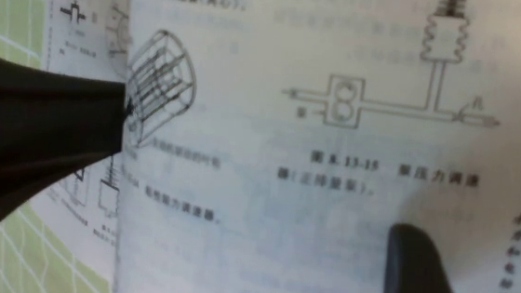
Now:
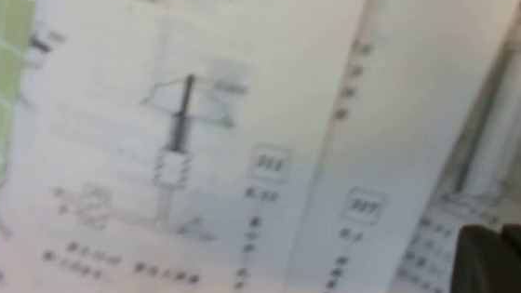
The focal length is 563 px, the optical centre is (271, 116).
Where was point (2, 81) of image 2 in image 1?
[19, 26]
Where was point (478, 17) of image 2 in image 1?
out of view
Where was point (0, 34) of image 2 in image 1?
out of view
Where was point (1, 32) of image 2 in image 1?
out of view
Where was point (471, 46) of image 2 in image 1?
out of view
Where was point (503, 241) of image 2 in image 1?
on the gripper
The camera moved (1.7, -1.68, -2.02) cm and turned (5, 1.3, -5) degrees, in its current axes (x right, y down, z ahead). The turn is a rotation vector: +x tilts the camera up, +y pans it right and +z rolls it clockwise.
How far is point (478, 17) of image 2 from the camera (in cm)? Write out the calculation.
In image 1: out of view, so can't triangulate
Depth ≈ 13.7 cm
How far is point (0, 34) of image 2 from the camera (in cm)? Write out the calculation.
In image 1: out of view, so can't triangulate
Depth ≈ 40.9 cm
